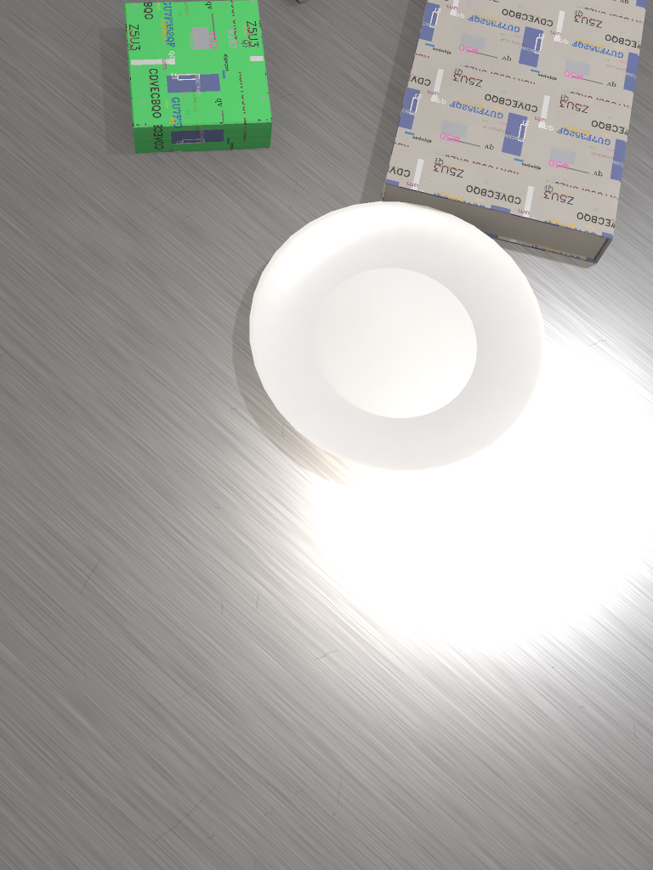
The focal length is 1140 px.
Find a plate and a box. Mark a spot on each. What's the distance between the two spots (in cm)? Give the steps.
Plate: pixel (397, 337), depth ≈ 61.0 cm
Box: pixel (197, 76), depth ≈ 62.9 cm
Gap in the image plane ≈ 18.2 cm
Depth gap = 62.9 − 61.0 = 1.9 cm
Straight-line distance = √(gap in the image plane² + depth gap²) = √(18.2² + 1.9²) = 18.3 cm
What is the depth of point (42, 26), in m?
0.662
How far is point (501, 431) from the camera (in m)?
0.585
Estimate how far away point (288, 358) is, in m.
0.592
